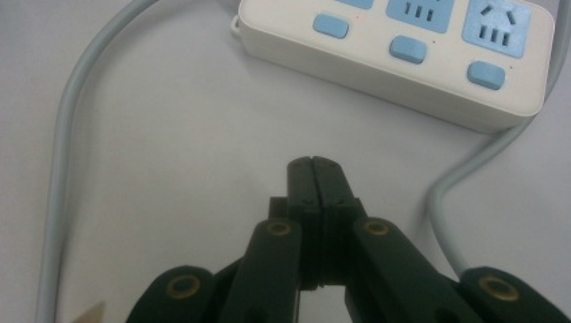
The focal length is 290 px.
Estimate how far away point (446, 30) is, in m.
0.155
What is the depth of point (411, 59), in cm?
15.1
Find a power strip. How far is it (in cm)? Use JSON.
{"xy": [446, 57], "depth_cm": 15.2}
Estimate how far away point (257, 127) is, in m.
0.172
